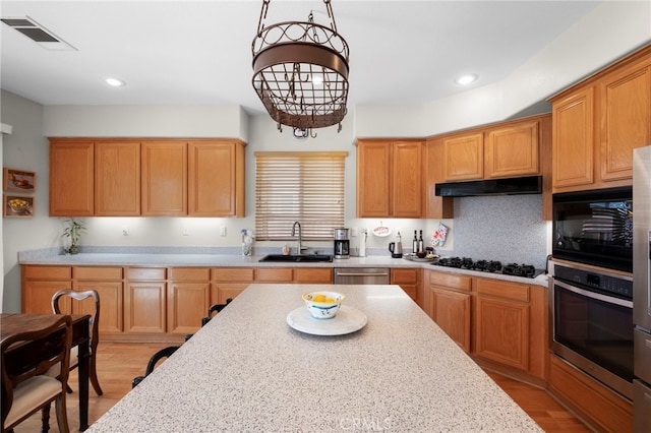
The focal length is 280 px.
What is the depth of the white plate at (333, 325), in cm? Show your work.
Endpoints: (286, 321), (367, 320)
True size ≈ 34.8 cm
Size in the image = √((367 - 286)² + (321 - 320)²) = 81 px
Depth = focal length × true size / size in the image = 280 × 34.8 / 81 = 120.3 cm
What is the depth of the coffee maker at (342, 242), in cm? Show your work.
Endpoints: (341, 227), (341, 258)
True size ≈ 38.3 cm
Size in the image = 258 - 227 = 31 px
Depth = focal length × true size / size in the image = 280 × 38.3 / 31 = 345.9 cm
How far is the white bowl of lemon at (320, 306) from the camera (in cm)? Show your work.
Endpoints: (302, 298), (344, 298)
True size ≈ 17.9 cm
Size in the image = 344 - 302 = 42 px
Depth = focal length × true size / size in the image = 280 × 17.9 / 42 = 119.3 cm
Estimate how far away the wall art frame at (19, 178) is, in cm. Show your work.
Endpoints: (3, 180), (36, 180)
True size ≈ 35.2 cm
Size in the image = 36 - 3 = 33 px
Depth = focal length × true size / size in the image = 280 × 35.2 / 33 = 298.7 cm
